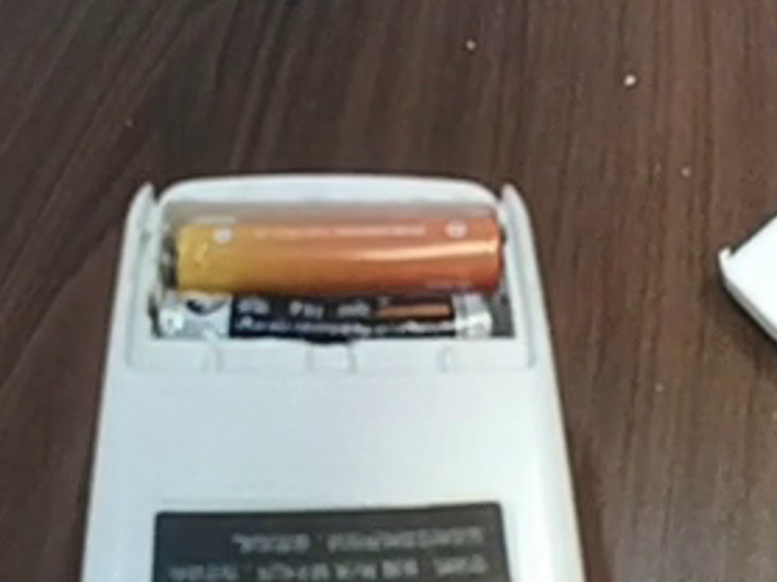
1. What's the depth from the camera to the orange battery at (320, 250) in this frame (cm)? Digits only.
11.9
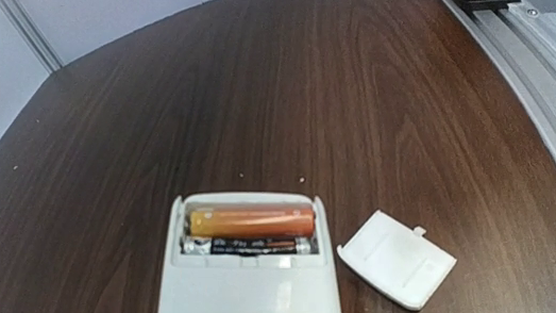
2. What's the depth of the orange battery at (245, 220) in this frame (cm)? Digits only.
11.9
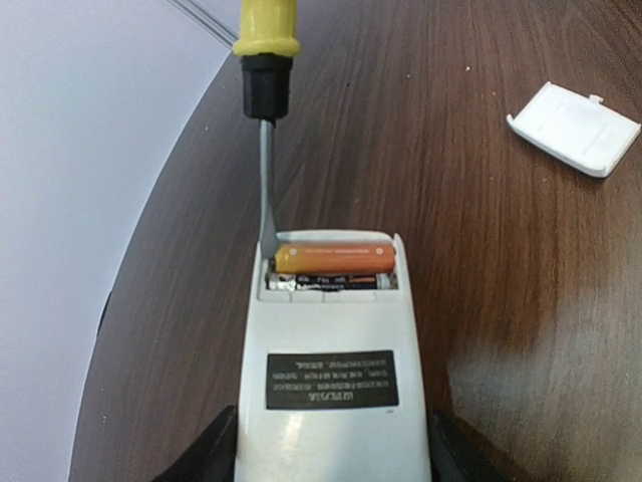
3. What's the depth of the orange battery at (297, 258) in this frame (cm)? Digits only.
11.7
